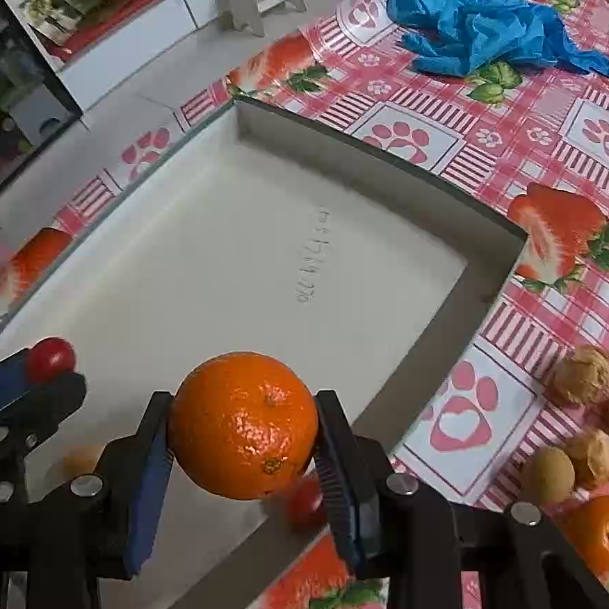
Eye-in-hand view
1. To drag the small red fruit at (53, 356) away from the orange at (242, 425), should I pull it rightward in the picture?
no
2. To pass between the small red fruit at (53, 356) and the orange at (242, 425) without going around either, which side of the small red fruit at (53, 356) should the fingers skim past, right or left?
right
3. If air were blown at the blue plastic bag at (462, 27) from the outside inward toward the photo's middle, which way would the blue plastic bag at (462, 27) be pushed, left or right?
left
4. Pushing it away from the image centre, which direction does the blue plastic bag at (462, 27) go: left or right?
right
